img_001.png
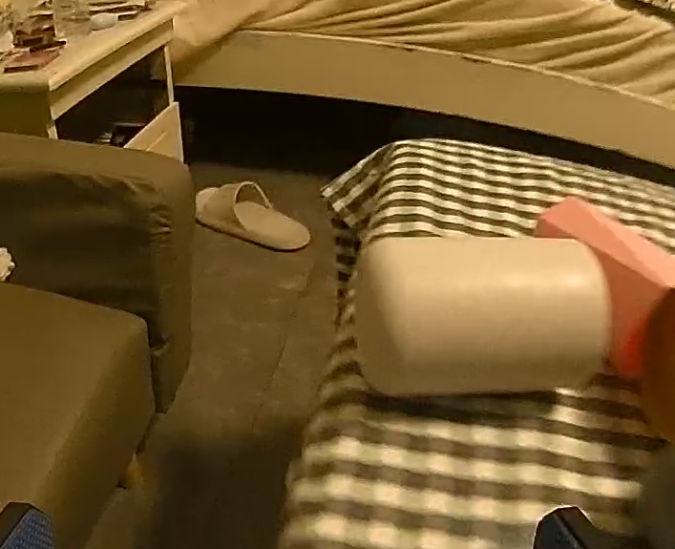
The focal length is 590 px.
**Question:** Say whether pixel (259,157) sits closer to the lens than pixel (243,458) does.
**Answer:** No

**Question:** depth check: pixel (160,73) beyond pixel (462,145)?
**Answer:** Yes

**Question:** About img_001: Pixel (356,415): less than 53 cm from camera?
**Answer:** Yes

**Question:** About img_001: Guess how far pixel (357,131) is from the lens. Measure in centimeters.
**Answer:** Approximately 145.9 cm.

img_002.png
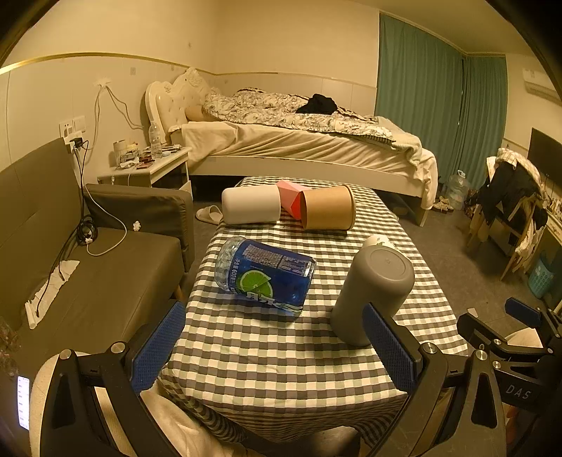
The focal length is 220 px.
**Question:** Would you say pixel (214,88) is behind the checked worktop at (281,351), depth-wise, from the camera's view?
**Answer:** Yes

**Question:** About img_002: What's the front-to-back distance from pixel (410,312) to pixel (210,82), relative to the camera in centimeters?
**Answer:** Pixel (210,82) sits 180.9 cm further back.

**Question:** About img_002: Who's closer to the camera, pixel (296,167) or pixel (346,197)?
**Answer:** Pixel (346,197) is closer.

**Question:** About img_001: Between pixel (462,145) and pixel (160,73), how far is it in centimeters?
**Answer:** That's roughly 87.1 cm.

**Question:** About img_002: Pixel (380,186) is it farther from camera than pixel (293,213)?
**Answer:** Yes

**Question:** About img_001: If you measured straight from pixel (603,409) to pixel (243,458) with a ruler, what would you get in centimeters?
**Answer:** Around 64.8 cm.

